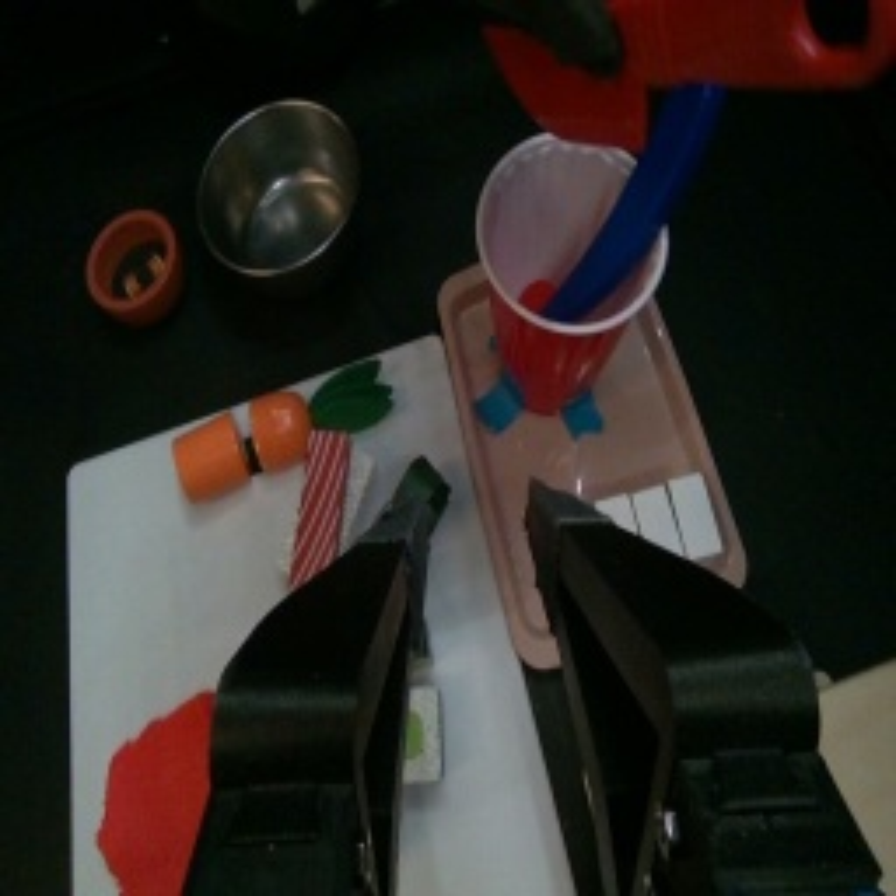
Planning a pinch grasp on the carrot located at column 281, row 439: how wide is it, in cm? Around 3.4 cm, I'd say.
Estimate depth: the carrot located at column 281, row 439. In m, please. I'd say 0.338 m.
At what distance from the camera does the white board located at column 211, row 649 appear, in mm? Roughly 327 mm.
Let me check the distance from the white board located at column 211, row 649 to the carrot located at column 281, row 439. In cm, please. roughly 10.2 cm
